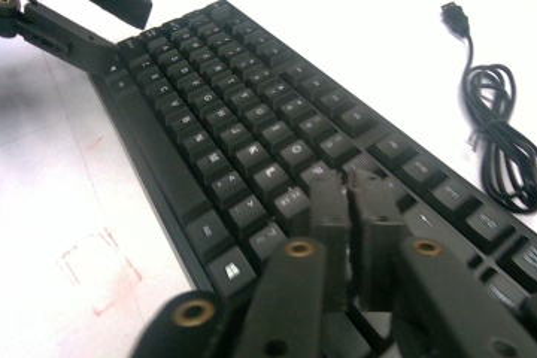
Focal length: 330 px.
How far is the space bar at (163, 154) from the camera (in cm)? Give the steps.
Physical size ≈ 1.6 cm
Edge pixels: (147, 163), (175, 148)
Apparent size = √((175 − 147)² + (163 − 148)²) = 32 px
Distance from the camera = focal length × physical size / apparent size = 330 × 1.6 / 32 = 16.5 cm
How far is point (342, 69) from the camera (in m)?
0.246
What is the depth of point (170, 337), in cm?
5.1
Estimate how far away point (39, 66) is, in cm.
27.0
